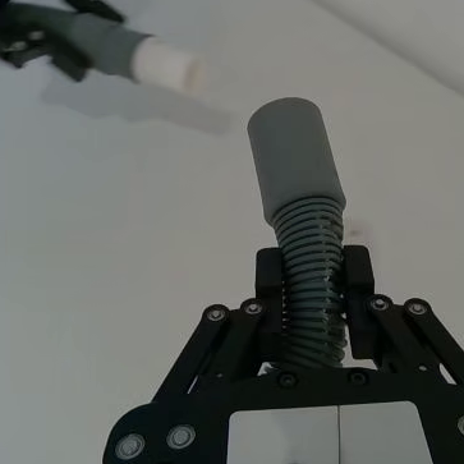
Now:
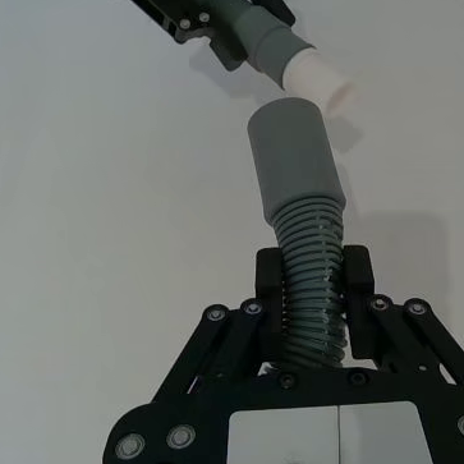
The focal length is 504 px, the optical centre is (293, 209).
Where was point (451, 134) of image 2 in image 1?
hidden
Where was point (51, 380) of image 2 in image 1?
out of view
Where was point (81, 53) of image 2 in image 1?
out of view
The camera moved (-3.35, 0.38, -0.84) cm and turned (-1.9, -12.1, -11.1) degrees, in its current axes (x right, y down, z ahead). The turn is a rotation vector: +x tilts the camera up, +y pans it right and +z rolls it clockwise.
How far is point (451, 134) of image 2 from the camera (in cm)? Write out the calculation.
Match in image 1: hidden, so can't triangulate
Depth by eye: about 30.1 cm
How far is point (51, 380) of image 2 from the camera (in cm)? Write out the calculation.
Match in image 1: out of view, so can't triangulate
Depth by eye: about 23.1 cm
